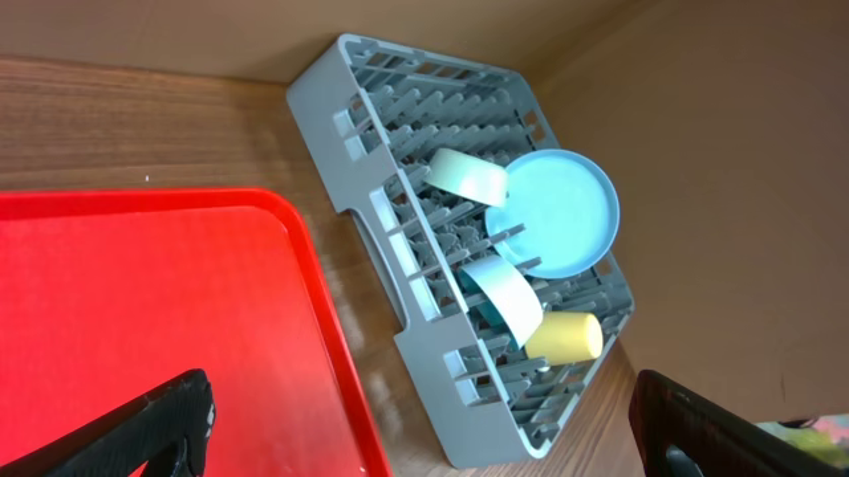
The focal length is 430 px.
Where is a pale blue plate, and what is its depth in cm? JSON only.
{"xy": [561, 194], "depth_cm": 61.6}
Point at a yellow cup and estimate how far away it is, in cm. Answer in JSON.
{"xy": [567, 339], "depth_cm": 54.5}
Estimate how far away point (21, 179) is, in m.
0.297
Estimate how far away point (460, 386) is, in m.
0.442
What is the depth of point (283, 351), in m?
0.382
